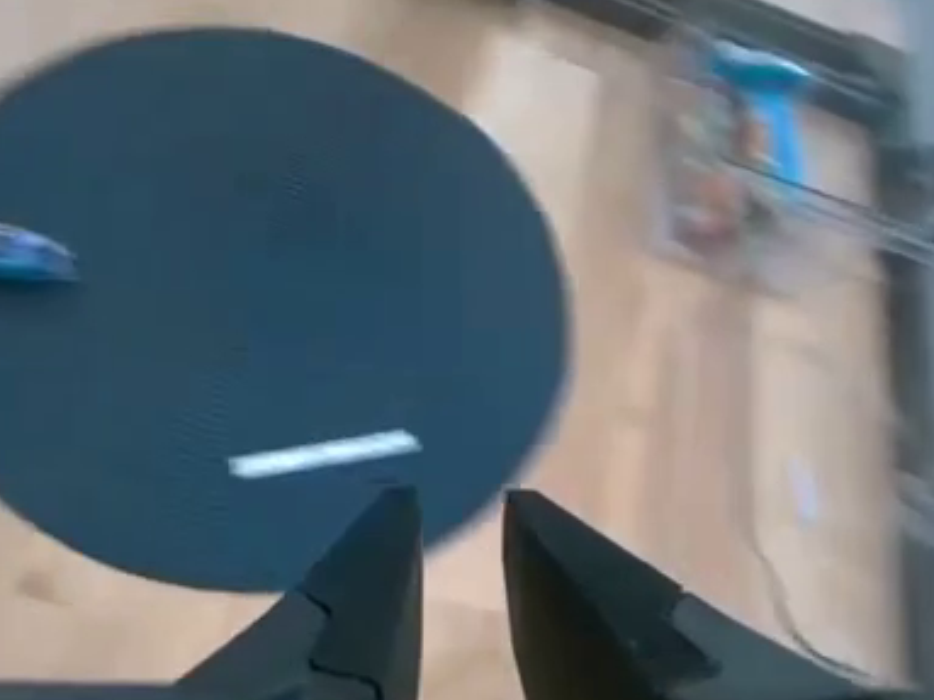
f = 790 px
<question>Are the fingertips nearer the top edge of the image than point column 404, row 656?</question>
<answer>Yes.</answer>
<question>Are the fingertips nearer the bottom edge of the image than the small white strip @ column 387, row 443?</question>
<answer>Yes.</answer>
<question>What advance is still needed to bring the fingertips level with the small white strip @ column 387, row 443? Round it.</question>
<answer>Roughly 12 in ahead of the tips.</answer>
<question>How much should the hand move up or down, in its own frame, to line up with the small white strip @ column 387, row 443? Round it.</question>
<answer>Shift 4 in down.</answer>
